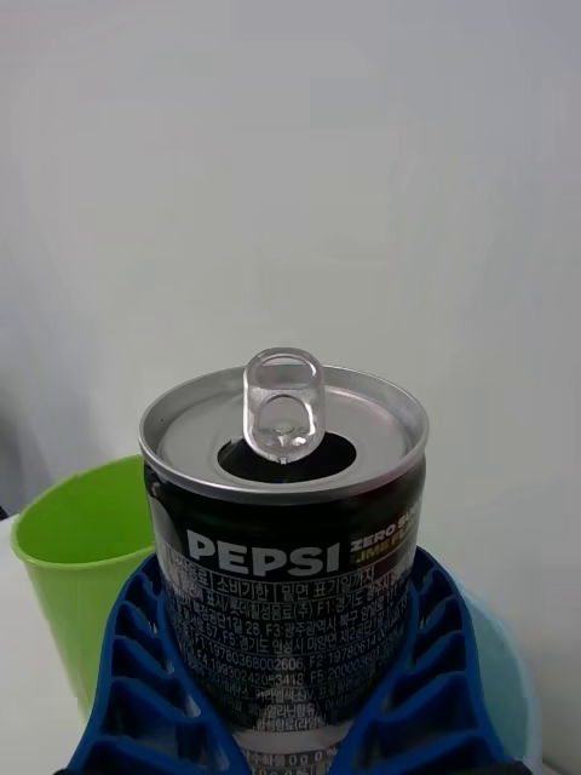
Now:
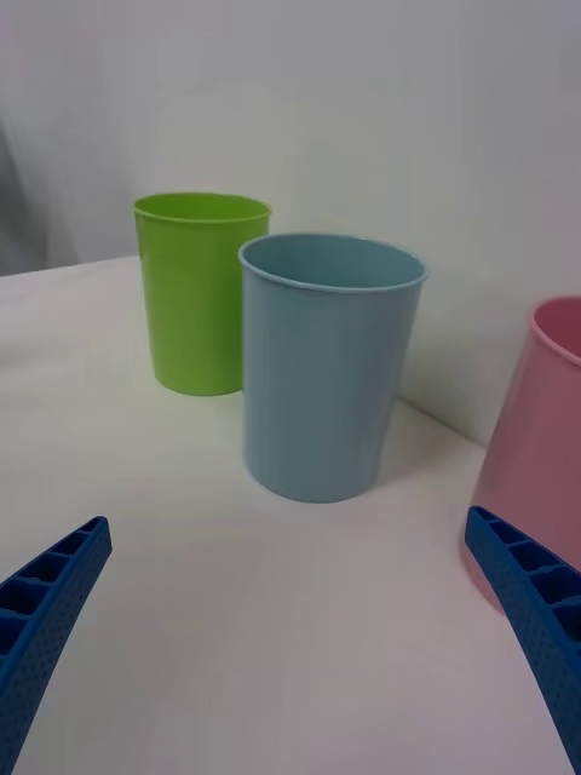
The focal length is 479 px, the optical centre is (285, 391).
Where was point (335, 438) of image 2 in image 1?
out of view
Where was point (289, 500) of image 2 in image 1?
out of view
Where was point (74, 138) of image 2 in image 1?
[24, 357]
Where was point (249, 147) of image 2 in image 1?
[195, 371]
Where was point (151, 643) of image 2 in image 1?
out of view
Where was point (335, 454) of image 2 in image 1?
out of view
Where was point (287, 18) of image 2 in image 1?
[209, 231]
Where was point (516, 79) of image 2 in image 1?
[564, 285]
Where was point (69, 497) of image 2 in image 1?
out of view
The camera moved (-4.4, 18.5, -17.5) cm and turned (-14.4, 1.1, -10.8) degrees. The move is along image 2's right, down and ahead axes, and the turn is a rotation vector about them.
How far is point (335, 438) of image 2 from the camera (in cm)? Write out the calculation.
In image 1: out of view, so can't triangulate
Depth by eye ≈ 42.9 cm
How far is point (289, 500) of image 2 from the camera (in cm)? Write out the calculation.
In image 1: out of view, so can't triangulate
Depth by eye ≈ 47.1 cm
